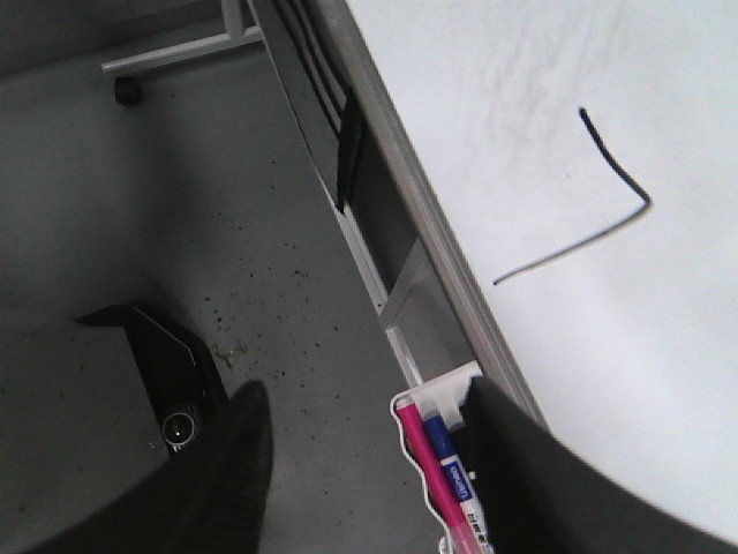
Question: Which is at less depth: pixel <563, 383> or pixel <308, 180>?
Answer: pixel <563, 383>

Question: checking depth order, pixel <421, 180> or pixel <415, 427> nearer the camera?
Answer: pixel <421, 180>

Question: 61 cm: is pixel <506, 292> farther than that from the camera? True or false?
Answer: false

